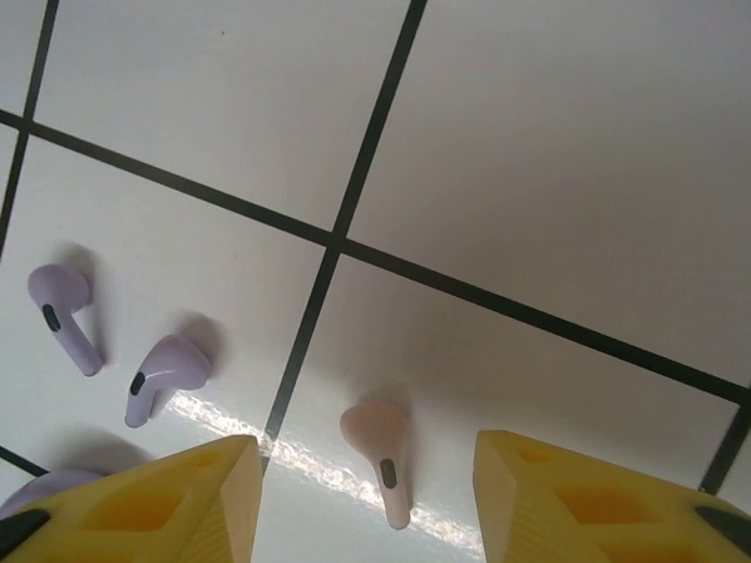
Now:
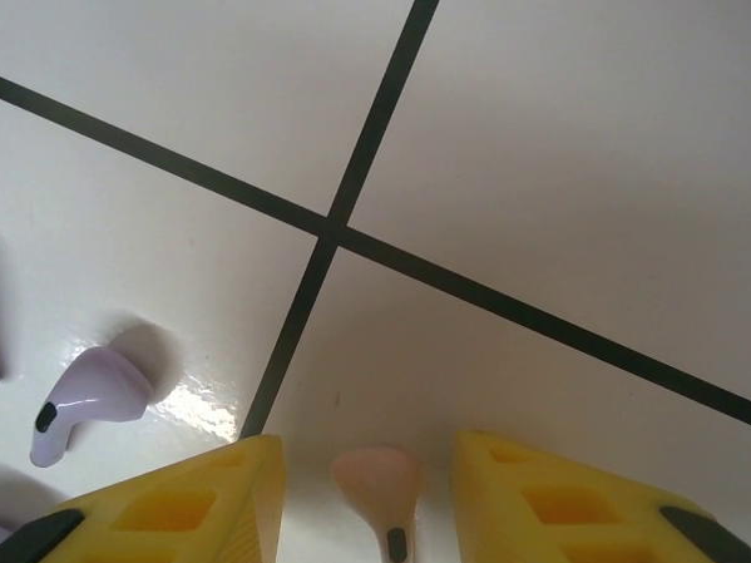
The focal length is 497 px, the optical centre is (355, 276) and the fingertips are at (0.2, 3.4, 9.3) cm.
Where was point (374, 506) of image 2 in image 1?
[371, 444]
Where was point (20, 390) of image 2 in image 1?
[117, 371]
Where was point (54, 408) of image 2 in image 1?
[143, 376]
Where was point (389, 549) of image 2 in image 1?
[382, 476]
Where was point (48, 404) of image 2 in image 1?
[139, 373]
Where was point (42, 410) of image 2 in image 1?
[134, 378]
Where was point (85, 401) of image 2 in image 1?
[165, 372]
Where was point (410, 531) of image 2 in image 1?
[399, 462]
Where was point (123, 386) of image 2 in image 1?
[190, 362]
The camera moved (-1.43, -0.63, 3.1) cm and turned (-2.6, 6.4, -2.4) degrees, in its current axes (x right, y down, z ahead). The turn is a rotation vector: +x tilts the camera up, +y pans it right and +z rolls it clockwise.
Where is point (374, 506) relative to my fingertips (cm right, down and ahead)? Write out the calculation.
In image 1: (371, 444)
Lens distortion: small
Corrected for the turn = (371, 444) rotated by (2.6, -6.4, 2.4) degrees = (309, 419)
Disparity in y = 419 - 506 = -87 px
Pixels from centre = 419 - 276 = 143 px
Depth = (focal length * move down - pixels from centre * move ahead) / disparity = (497 * (-0.63) - 143 * 3.1) / (-87) = (-313.11 - 443.3) / (-87) = -756.41 / (-87) = 8.7 cm
Right of the camera = (x - centre x) * depth / focal length = (374 - 355) * 8.7 / 497 = 0.3 cm
Down from the camera = (y - centre y) * depth / focal length = (506 - 276) * 8.7 / 497 = 4.0 cm
From the fingertips = (right, down, depth) - fingertips = (0.3, 4.0, 8.7) - (0.2, 3.4, 9.3) = (0.1, 0.6, -0.6) cm
If I closed now, would that point be between the fingertips? yes
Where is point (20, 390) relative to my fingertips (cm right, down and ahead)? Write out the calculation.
In image 1: (117, 371)
Lens distortion: small
Corrected for the turn = (117, 371) rotated by (2.6, -6.4, 2.4) degrees = (43, 341)
Disparity in y = 341 - 390 = -49 px
Pixels from centre = 341 - 276 = 65 px
Depth = (focal length * move down - pixels from centre * move ahead) / disparity = (497 * (-0.63) - 65 * 3.1) / (-49) = (-313.11 - 201.5) / (-49) = -514.61 / (-49) = 10.5 cm
Right of the camera ~ -7.2 cm
Down from the camera ~ 2.5 cm
From the fingertips = (right, down, depth) - fingertips = (-7.2, 2.5, 10.5) - (0.2, 3.4, 9.3) = (-7.4, -0.9, 1.2) cm
If I closed now, would that point be between the fingertips? no
